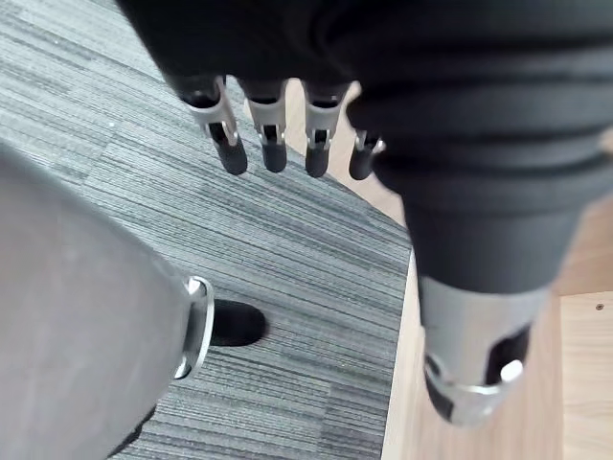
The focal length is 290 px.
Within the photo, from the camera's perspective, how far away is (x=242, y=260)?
0.482m

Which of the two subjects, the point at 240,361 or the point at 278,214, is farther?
the point at 278,214

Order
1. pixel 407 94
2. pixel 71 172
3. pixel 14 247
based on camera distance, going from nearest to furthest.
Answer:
pixel 407 94 → pixel 14 247 → pixel 71 172

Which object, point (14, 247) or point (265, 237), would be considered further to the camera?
point (265, 237)

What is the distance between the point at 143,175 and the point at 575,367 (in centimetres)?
82.9

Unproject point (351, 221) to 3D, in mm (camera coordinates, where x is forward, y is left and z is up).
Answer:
(572, -74, 31)

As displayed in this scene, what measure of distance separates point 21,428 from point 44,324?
0.090 ft

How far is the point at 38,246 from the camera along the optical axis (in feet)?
0.273

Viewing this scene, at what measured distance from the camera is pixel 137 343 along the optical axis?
0.119 meters

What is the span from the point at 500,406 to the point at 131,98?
791mm

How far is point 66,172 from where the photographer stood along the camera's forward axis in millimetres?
432

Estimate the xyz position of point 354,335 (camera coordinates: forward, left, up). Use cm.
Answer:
(51.5, -7.3, -17.6)

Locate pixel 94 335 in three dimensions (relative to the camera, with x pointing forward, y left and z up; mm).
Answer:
(98, 74, -33)

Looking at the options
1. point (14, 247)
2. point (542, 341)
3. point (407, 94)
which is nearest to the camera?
point (407, 94)

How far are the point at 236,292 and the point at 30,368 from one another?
39.3cm

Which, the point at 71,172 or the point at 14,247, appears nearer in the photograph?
the point at 14,247

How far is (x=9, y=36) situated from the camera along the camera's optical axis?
450 mm

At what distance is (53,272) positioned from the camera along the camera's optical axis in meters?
0.086

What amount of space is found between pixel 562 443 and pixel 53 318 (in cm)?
72.6

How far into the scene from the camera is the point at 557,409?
0.504m

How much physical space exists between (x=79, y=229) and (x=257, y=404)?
425mm

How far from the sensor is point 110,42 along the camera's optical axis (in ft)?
1.665

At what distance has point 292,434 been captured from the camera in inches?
17.44
